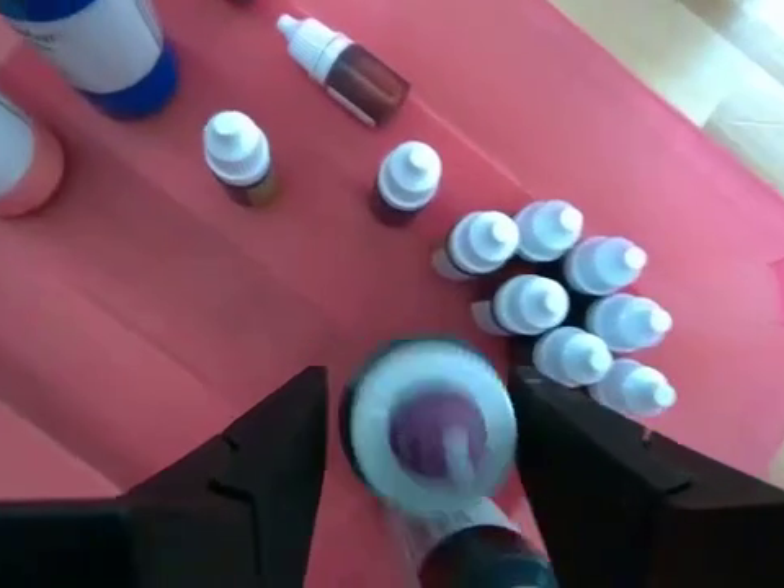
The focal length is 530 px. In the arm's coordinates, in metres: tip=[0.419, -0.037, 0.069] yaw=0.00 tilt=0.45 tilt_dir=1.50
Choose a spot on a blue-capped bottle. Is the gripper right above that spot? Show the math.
Blue-capped bottle: at (97, 38)
Going straight down, the gripper lands at: (425, 386)
Offset right in the picture ≈ -0.080 m
Offset up in the picture ≈ 0.086 m
Picture right, in the arm's axes = (cos(yaw), sin(yaw)) = (cos(0.00), sin(0.00)) = (1.000, 0.000)
Picture up, in the arm's axes = (-sin(yaw), cos(yaw)) = (0.000, 1.000)
Move = offset right × picture right + offset up × picture up = -0.080 × (1.000, 0.000) + 0.086 × (0.000, 1.000) = (-0.080, 0.086) m
Goal = tip + move = (0.419, -0.037) + (-0.080, 0.086) = (0.339, 0.049) m
Distance to move = √((-0.080)² + 0.086²) = 0.117 m
Lined up (within 0.02 m)? 0.117 ≥ 0.02, so no
